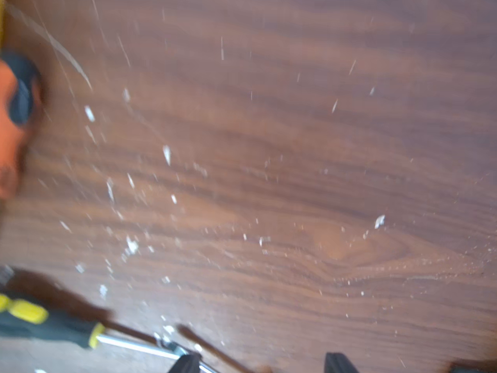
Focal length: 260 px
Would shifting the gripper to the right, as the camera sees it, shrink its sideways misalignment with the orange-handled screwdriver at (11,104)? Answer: No
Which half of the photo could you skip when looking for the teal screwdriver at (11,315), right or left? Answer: Right
